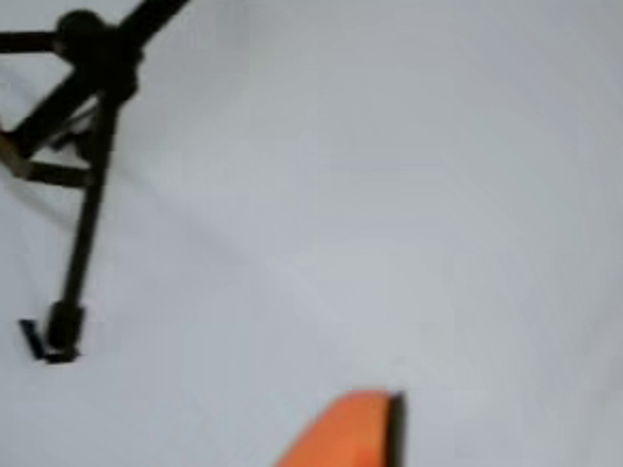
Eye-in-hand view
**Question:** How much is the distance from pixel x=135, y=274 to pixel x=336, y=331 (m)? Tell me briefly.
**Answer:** ~0.163 m

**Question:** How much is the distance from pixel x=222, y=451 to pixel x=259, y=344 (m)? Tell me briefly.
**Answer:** ~0.099 m

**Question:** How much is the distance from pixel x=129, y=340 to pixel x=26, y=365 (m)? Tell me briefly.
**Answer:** ~0.064 m

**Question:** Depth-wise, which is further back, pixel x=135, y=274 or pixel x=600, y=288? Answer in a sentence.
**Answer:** That would be pixel x=600, y=288.

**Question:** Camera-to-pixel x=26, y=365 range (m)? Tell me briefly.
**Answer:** 0.351 m.

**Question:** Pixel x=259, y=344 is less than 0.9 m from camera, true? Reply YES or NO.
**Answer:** YES

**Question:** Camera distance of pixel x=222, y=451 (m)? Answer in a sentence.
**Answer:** The depth is 0.403 m.

